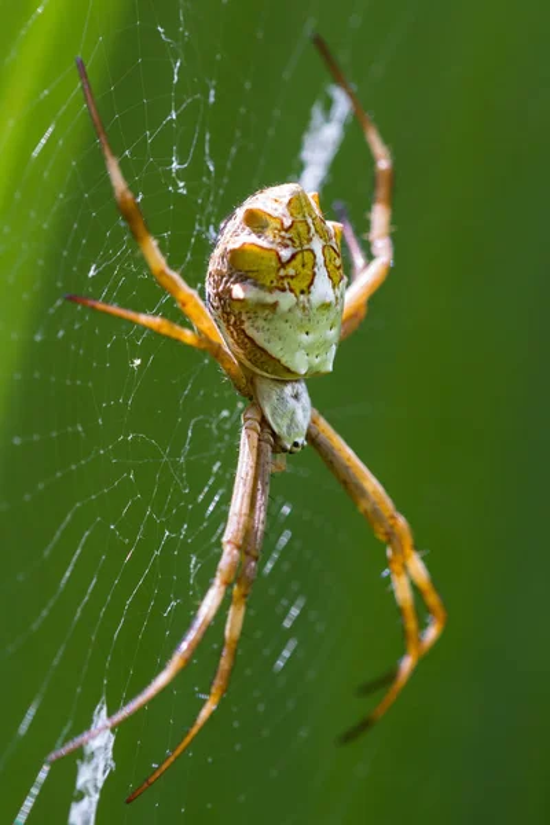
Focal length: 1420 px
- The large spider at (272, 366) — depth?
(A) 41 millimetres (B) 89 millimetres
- (B)
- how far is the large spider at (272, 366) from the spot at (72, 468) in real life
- 14 millimetres
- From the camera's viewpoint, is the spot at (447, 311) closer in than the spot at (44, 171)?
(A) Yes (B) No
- (B)
